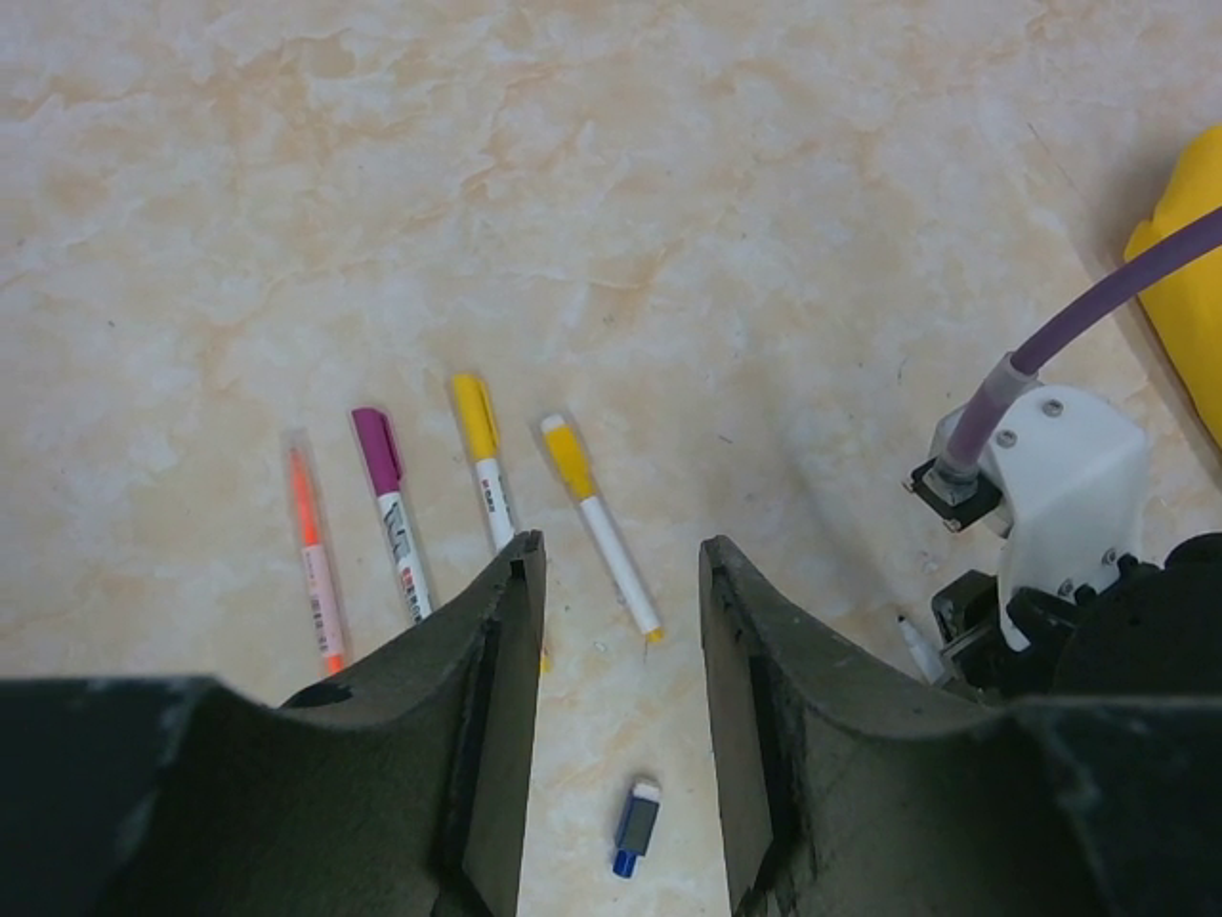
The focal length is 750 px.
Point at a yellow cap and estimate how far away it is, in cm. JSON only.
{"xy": [472, 402], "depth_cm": 34.5}
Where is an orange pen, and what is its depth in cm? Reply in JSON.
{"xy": [329, 629], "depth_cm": 32.0}
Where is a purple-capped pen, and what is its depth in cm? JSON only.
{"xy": [375, 438], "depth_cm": 33.6}
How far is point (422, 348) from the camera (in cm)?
35.7
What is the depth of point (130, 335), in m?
0.341
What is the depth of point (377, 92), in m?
0.381
